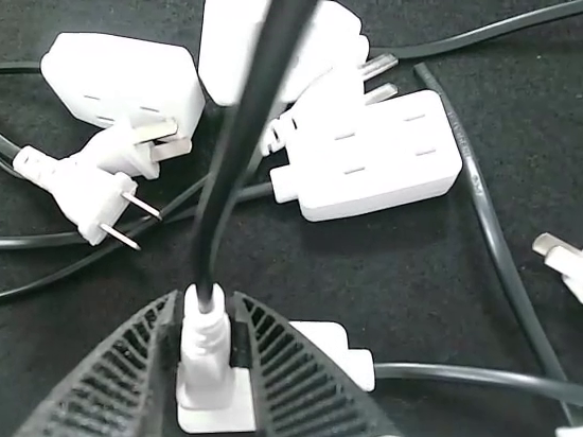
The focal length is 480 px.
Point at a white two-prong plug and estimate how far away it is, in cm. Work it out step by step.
Pixel: (92, 196)
Endpoints: (65, 214), (106, 172)
Size in pixels = sqrt((106 - 65)^2 + (214 - 172)^2) = 59 px
Actual size ≈ 1.9 cm
Depth = focal length * actual size / size in pixels = 480 * 1.9 / 59 = 15.5 cm
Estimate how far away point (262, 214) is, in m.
0.166
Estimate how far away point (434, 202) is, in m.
0.161
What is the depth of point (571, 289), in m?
0.142
